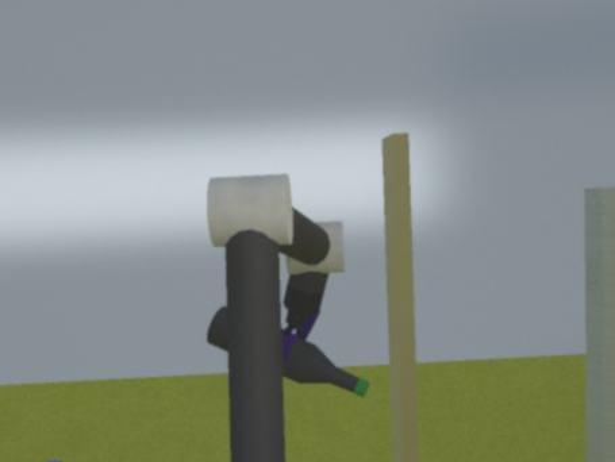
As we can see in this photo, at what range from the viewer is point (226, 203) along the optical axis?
2.975 ft

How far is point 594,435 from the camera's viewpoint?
2.197 metres

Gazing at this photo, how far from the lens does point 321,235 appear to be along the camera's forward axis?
118.5 centimetres

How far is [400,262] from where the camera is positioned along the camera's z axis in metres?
2.421

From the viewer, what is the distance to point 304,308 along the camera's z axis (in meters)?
1.309

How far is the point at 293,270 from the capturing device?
4.182 feet
